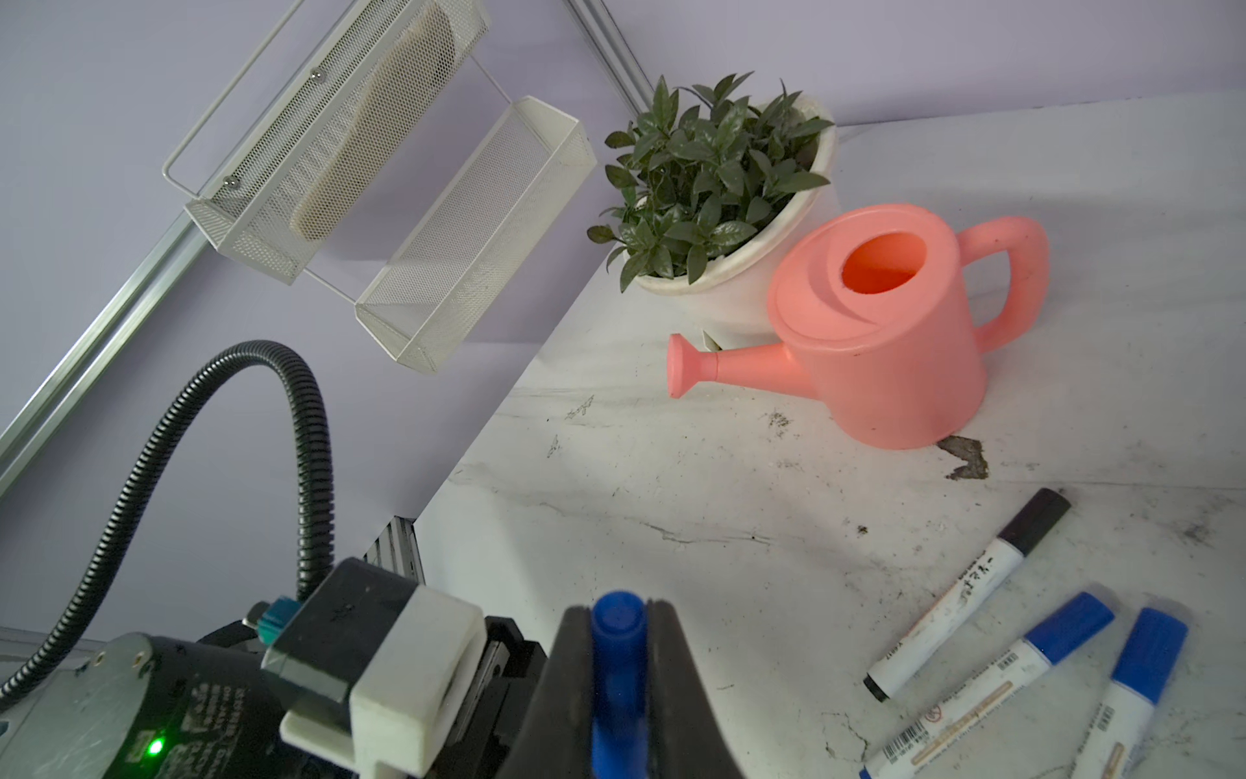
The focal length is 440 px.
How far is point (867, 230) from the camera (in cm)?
24.7
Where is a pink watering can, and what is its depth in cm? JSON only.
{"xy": [880, 350], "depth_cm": 21.6}
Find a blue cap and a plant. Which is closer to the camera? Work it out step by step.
Blue cap: at (1084, 615), depth ≈ 20.1 cm
Plant: at (707, 176), depth ≈ 26.5 cm
Compare the depths: 20.1 < 26.5
Closer: blue cap
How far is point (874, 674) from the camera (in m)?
0.235
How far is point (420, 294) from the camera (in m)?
0.578
